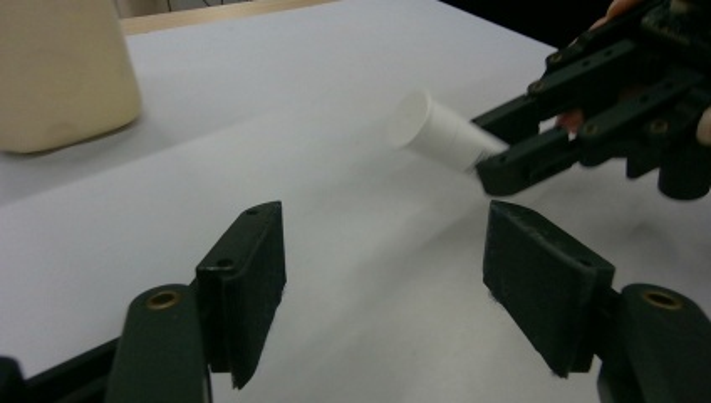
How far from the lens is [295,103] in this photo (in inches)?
11.37

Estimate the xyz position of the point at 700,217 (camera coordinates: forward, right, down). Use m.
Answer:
(0.257, 0.245, 0.011)

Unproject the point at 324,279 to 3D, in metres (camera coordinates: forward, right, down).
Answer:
(0.177, -0.015, 0.038)

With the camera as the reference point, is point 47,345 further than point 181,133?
No

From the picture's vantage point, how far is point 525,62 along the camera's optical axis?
42.5cm

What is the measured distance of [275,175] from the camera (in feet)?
0.737

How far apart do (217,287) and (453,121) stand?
0.119 m

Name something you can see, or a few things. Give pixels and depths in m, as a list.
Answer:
- beige block [57,71]: 0.184 m
- tube [440,131]: 0.149 m

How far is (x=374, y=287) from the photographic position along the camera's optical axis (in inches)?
6.99

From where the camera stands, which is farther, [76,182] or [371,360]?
[76,182]

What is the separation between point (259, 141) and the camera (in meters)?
0.246

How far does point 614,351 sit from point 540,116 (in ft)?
0.492

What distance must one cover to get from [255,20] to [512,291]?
0.409 meters

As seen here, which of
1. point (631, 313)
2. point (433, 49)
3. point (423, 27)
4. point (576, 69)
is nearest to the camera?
point (631, 313)

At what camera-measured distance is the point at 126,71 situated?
0.697 feet

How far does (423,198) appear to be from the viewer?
0.752ft

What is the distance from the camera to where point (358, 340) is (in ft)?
0.517

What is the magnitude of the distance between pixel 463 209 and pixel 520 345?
0.285ft
